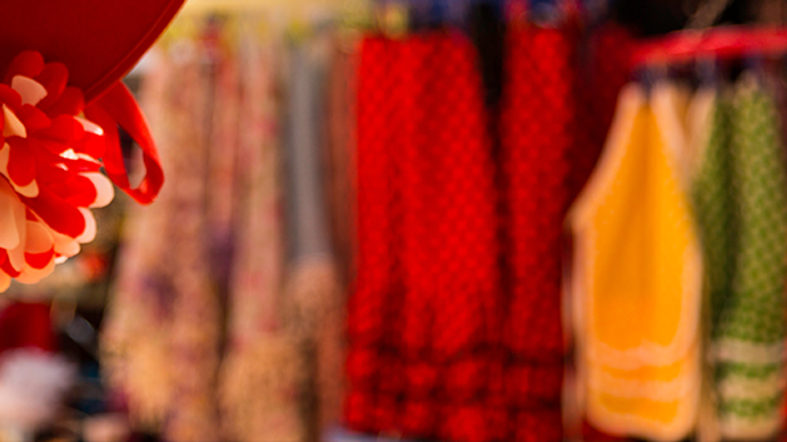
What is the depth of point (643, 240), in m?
3.655
